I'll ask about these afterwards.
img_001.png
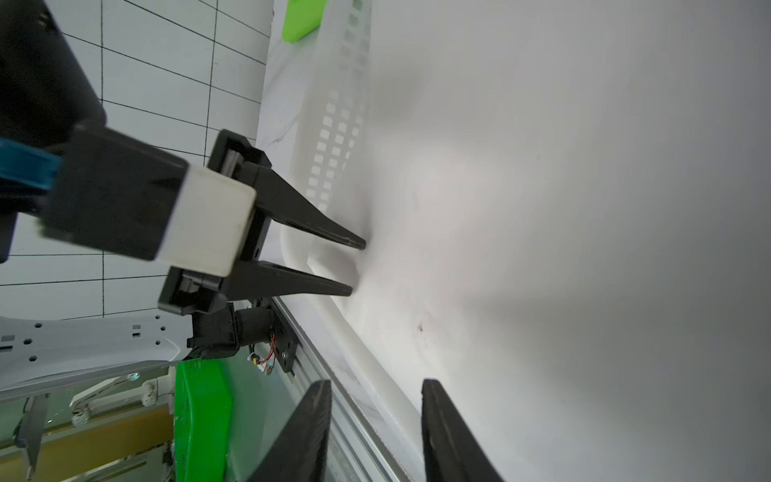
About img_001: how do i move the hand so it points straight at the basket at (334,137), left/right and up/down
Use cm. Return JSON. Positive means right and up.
{"right_cm": -3.7, "up_cm": 5.9}
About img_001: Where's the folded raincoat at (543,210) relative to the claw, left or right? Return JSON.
{"answer": "right"}
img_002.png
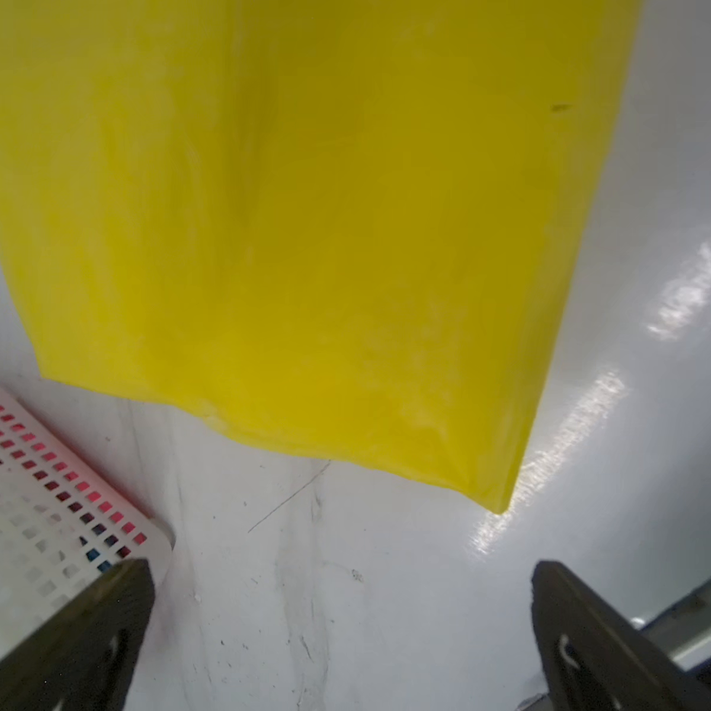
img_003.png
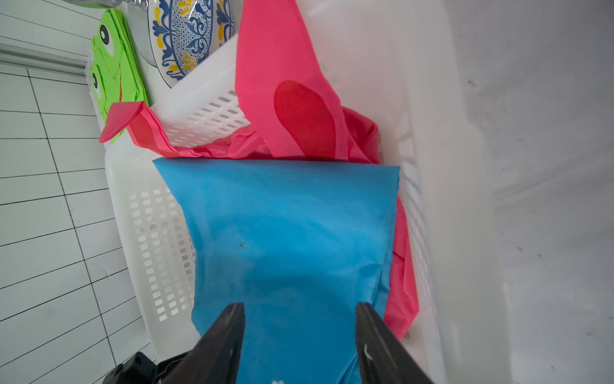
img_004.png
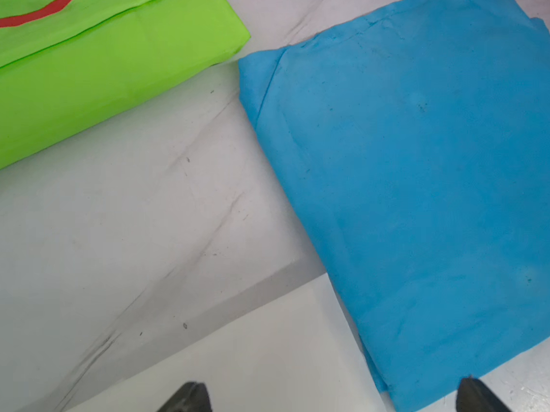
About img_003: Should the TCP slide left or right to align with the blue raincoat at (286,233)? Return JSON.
{"answer": "left"}
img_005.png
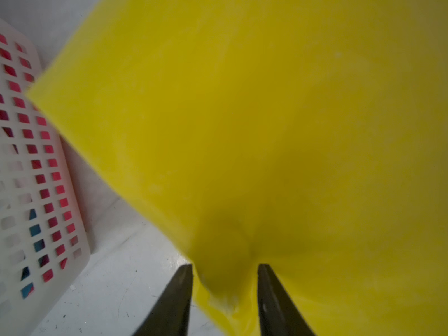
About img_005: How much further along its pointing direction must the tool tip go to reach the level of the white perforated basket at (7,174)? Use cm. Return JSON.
{"answer_cm": 4.0}
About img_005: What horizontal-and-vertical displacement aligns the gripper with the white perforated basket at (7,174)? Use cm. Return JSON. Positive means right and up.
{"right_cm": -13.8, "up_cm": 3.2}
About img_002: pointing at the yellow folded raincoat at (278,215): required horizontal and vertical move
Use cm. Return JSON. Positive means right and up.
{"right_cm": -2.6, "up_cm": 6.4}
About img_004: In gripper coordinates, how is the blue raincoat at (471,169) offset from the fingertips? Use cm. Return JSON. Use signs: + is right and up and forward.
{"right_cm": 9.8, "up_cm": 1.4, "forward_cm": 13.5}
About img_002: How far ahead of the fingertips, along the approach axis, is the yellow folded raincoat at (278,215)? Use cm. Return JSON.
{"answer_cm": 10.0}
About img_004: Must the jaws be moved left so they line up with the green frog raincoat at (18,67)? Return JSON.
{"answer": true}
